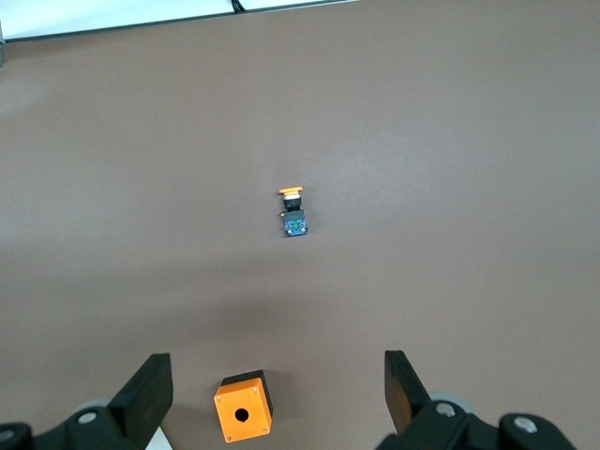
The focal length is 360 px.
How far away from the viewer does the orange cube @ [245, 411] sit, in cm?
57.0
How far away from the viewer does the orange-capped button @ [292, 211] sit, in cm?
58.2
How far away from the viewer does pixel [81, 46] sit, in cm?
60.5
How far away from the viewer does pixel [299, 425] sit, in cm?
62.4
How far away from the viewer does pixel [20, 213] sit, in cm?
62.0
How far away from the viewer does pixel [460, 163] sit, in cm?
59.7
